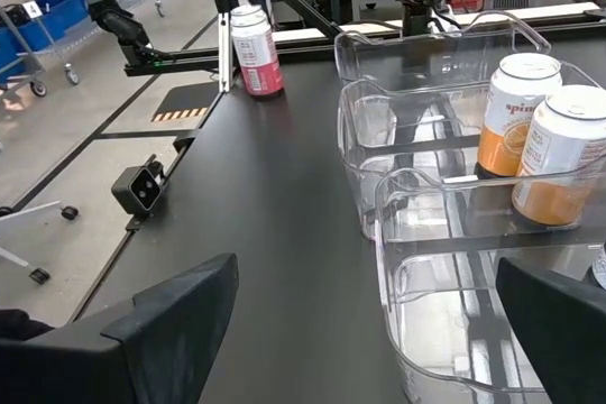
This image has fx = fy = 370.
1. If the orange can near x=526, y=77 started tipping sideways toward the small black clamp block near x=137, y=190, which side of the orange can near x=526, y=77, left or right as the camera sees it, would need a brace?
Left
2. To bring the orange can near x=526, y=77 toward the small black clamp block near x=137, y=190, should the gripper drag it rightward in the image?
No
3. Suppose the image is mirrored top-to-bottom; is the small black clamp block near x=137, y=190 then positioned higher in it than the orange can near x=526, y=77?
Yes
